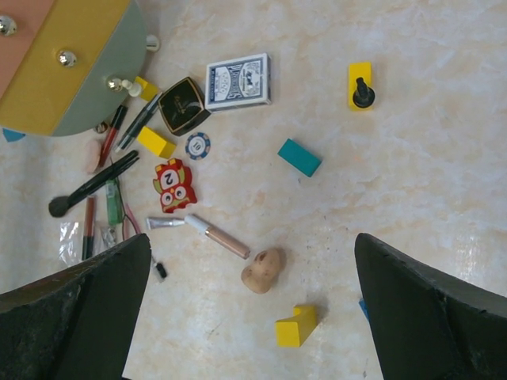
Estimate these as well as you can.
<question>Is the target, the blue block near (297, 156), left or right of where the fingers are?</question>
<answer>That's right.</answer>
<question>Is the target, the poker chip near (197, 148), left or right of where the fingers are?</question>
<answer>That's left.</answer>
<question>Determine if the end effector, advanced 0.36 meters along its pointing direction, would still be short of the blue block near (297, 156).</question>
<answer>no</answer>
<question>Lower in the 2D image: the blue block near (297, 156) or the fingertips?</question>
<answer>In the 2D image, the fingertips appear lower than the blue block near (297, 156).</answer>
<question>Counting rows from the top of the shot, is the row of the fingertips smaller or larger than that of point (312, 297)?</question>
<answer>The row number is smaller for the fingertips.</answer>
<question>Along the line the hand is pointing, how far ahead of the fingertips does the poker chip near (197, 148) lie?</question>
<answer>Around 0.282 meters forward.</answer>
